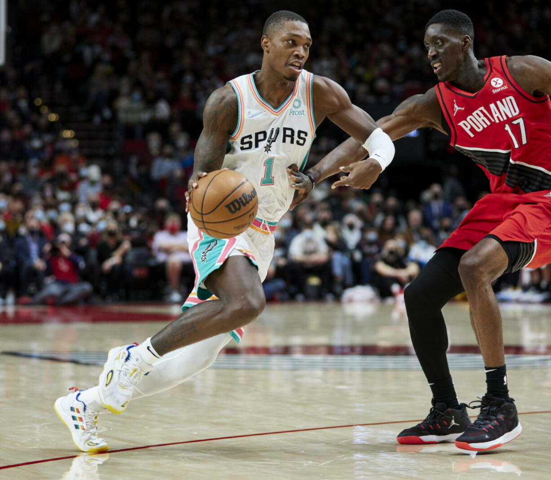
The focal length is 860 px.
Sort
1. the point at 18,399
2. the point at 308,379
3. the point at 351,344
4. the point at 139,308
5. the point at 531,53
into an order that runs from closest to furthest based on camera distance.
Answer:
the point at 18,399
the point at 308,379
the point at 351,344
the point at 139,308
the point at 531,53

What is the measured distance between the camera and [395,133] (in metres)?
4.60

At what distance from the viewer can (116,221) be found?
15.3m

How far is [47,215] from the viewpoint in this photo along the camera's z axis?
50.2 feet

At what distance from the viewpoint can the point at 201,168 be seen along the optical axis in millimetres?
4129

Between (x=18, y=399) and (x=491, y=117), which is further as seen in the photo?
(x=18, y=399)

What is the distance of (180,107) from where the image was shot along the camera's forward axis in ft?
65.0

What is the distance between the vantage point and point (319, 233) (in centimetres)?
1596

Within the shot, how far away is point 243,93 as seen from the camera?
427 centimetres

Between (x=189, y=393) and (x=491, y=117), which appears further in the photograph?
(x=189, y=393)

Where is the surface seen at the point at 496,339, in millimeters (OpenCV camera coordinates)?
(1024, 462, 3977)

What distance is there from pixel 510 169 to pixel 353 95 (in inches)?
641

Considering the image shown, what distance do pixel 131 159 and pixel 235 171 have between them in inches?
591

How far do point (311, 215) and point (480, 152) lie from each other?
1245 cm

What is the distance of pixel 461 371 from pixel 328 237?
380 inches

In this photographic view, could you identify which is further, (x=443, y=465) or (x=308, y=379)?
(x=308, y=379)

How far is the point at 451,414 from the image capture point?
13.7 ft

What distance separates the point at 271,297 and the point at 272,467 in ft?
39.3

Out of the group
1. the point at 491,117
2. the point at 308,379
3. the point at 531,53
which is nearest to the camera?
the point at 491,117

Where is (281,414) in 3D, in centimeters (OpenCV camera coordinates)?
(3, 96, 471)

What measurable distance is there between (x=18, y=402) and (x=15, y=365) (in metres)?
1.74

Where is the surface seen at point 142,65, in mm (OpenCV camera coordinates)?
(-3204, -4201, 20688)

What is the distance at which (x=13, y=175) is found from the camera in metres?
16.9
